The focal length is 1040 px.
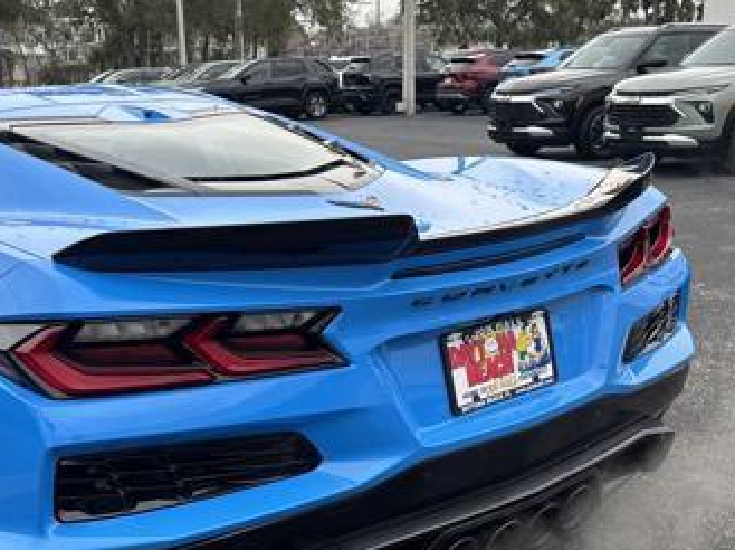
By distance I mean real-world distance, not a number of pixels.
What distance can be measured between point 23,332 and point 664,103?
10.2 metres

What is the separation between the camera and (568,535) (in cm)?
253

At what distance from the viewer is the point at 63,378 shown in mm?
1818

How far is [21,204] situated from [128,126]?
711 millimetres

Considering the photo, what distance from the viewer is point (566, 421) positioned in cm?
235

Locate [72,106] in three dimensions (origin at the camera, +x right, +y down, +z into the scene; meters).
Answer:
(-0.91, -0.52, 3.17)

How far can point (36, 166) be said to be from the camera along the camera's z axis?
2489 mm

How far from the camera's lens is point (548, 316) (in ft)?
7.74

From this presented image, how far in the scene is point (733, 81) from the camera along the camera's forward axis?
438 inches

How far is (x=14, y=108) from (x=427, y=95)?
25115 mm

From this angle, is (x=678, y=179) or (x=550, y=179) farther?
(x=678, y=179)

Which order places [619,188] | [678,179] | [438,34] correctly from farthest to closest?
[438,34]
[678,179]
[619,188]

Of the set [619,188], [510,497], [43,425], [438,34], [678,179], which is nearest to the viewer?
[43,425]

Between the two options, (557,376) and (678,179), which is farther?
(678,179)

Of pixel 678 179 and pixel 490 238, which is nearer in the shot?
pixel 490 238

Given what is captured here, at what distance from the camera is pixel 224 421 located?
1852mm

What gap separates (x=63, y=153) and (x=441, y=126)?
1921 centimetres

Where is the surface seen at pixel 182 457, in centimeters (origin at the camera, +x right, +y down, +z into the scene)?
(-34, 33, 186)

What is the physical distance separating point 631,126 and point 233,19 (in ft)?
114

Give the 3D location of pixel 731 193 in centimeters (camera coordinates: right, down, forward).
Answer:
(352, -78, 1029)

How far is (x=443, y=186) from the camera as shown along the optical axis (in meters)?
2.82

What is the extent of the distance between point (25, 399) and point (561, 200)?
4.63 ft

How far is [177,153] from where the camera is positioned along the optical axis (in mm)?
2815
